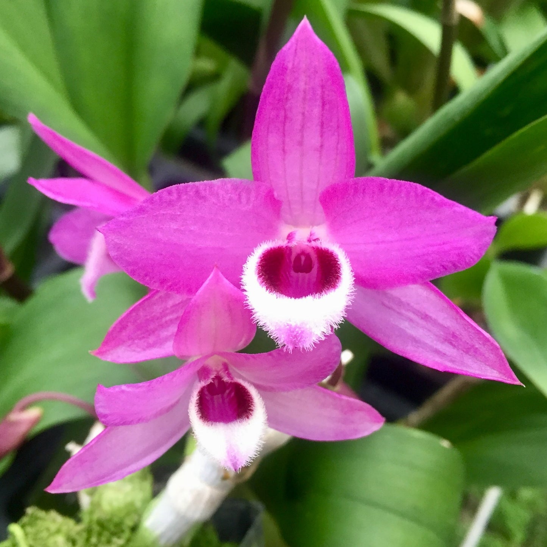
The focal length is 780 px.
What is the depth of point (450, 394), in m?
0.19
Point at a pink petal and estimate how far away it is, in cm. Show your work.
Position in the image: (303, 128)
Opposite edges: (300, 225), (307, 19)
Apparent span = √((307 - 300)² + (225 - 19)²) = 206 px
Real span ≈ 3.0 cm
Depth = focal length · real span / apparent span = 780 · 3.0 / 206 = 11.4 cm
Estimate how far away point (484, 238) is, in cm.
10.5
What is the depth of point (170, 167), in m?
0.26
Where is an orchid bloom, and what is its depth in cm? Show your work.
Position in the image: (313, 236)
Opposite edges: (162, 190), (516, 380)
Apparent span = √((516 - 162)² + (380 - 190)²) = 402 px
Real span ≈ 5.8 cm
Depth = focal length · real span / apparent span = 780 · 5.8 / 402 = 11.3 cm
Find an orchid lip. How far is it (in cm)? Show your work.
Position in the image: (298, 288)
Opposite edges: (297, 230), (299, 347)
Apparent span = √((299 - 297)² + (347 - 230)²) = 117 px
Real span ≈ 1.7 cm
Depth = focal length · real span / apparent span = 780 · 1.7 / 117 = 11.3 cm
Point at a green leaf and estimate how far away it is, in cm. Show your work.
Position in the image: (423, 36)
Opposite edges: (352, 5), (476, 74)
Apparent span = √((476 - 352)² + (74 - 5)²) = 142 px
Real span ≈ 3.6 cm
Depth = focal length · real span / apparent span = 780 · 3.6 / 142 = 19.8 cm
